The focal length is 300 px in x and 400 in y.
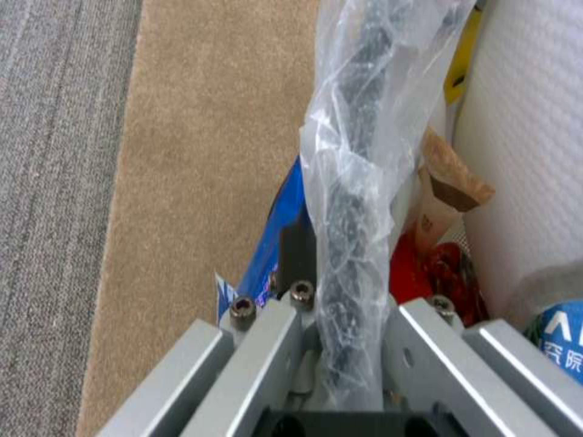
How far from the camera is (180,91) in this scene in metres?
0.494

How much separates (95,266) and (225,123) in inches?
9.72

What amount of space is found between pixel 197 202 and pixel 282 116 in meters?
0.188

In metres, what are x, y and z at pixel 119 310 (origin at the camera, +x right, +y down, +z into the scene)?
(-0.218, 0.087, 0.376)

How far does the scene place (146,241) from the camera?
0.410 meters

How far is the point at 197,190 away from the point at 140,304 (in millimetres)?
143

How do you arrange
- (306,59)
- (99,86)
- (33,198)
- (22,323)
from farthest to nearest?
1. (306,59)
2. (99,86)
3. (33,198)
4. (22,323)

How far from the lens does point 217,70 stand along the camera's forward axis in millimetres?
523

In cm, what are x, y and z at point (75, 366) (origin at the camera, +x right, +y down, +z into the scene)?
(-26.1, 13.3, 35.5)

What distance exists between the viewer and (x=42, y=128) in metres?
0.430

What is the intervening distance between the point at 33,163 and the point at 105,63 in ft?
0.535

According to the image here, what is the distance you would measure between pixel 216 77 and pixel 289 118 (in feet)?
0.453

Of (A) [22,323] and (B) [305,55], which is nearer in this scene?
(A) [22,323]

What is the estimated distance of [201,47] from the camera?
1.744 ft

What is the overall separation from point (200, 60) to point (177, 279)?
297mm

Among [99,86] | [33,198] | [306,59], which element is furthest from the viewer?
[306,59]

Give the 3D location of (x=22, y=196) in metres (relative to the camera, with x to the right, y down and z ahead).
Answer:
(-0.364, -0.023, 0.397)

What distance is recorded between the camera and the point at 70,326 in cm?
36.6

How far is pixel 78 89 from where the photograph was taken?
460 millimetres

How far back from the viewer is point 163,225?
1.382 ft

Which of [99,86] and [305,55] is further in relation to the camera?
[305,55]

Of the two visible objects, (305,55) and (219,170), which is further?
(305,55)

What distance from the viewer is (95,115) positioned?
0.453m
